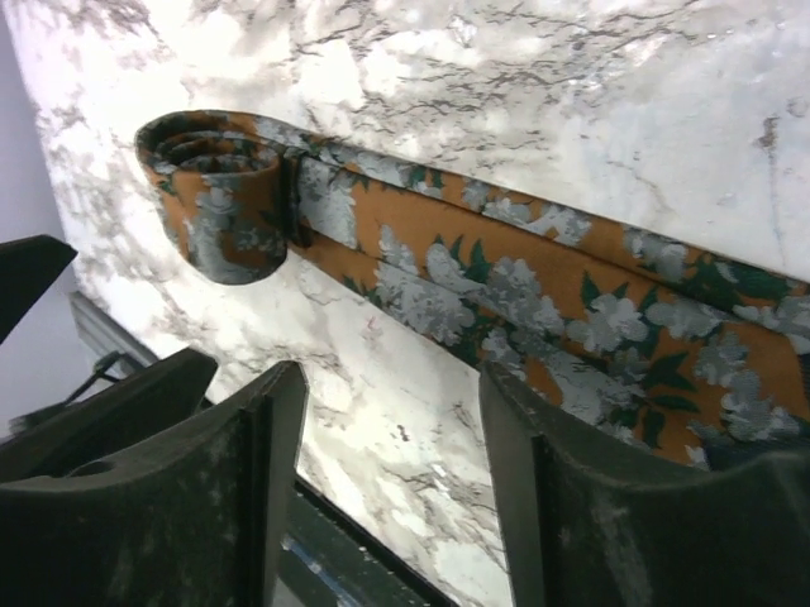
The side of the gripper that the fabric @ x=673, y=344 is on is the right.
